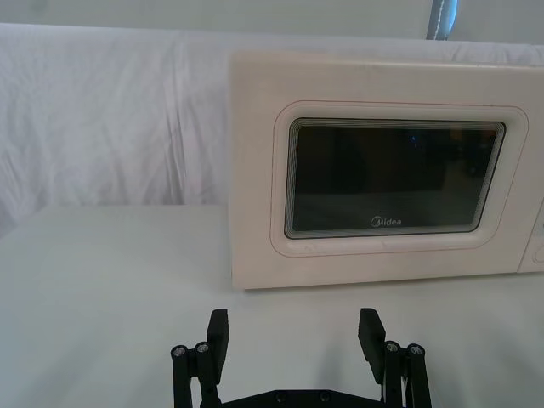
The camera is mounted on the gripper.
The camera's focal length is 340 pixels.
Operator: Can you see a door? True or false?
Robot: True
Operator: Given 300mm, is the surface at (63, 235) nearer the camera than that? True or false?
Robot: False
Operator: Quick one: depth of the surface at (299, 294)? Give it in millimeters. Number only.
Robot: 386
